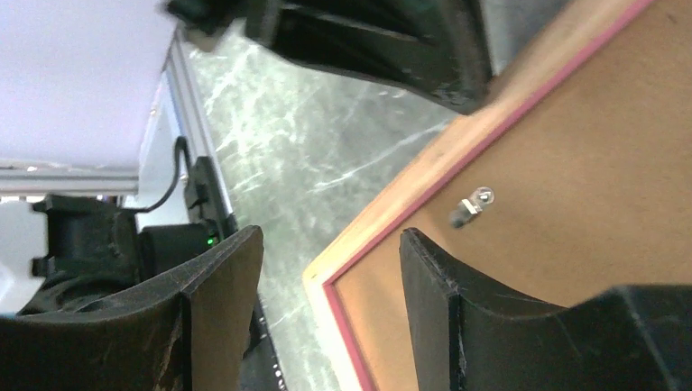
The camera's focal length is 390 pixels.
Need the farther of the spot at pixel (431, 289) and the spot at pixel (527, 270) from the camera.
The spot at pixel (527, 270) lies farther out.
Figure out whether the spot at pixel (618, 137) or the spot at pixel (406, 161) is nearer the camera.
Should be the spot at pixel (618, 137).
I need to know: is the spot at pixel (687, 225) over 0.052 metres from the camera? Yes or no?
yes
I'm trying to figure out if the spot at pixel (603, 207) or the spot at pixel (210, 237) is closer to the camera. Which?
The spot at pixel (603, 207) sits closer.
dist the spot at pixel (603, 207) to the spot at pixel (210, 237)? (Unit: m)
Looks like 0.316 metres.
What's the length of the vector from the spot at pixel (431, 289) to the spot at pixel (618, 137)? (Unit: m)
Estimated: 0.079 metres.
